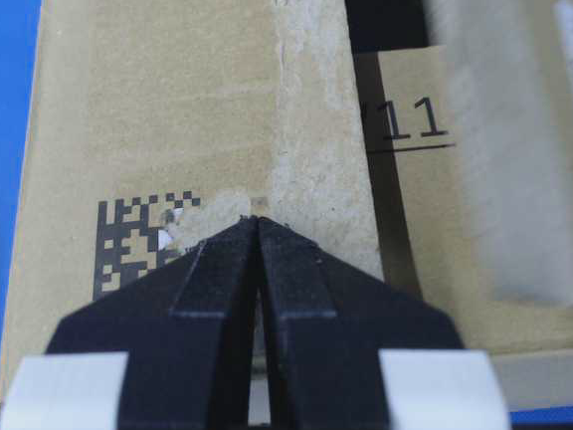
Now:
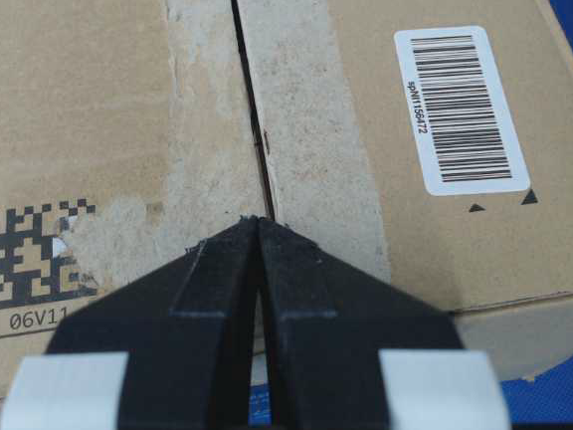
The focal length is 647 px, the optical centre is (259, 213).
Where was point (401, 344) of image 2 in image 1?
on the gripper
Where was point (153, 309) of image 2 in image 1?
on the gripper
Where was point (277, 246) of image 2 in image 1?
on the gripper
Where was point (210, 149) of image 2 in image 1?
[318, 146]
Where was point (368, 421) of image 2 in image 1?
on the gripper
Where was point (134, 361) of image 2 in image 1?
on the gripper
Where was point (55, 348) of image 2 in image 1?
on the gripper
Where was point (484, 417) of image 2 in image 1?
on the gripper
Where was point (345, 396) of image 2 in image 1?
on the gripper
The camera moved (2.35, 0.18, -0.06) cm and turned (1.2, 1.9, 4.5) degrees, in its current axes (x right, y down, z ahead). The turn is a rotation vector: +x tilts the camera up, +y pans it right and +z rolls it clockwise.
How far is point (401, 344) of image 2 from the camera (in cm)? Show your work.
In image 1: it moves with the camera, so can't triangulate
Depth by eye ≈ 8.6 cm
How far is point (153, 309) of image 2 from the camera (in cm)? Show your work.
In image 1: it moves with the camera, so can't triangulate
Depth by eye ≈ 10.2 cm
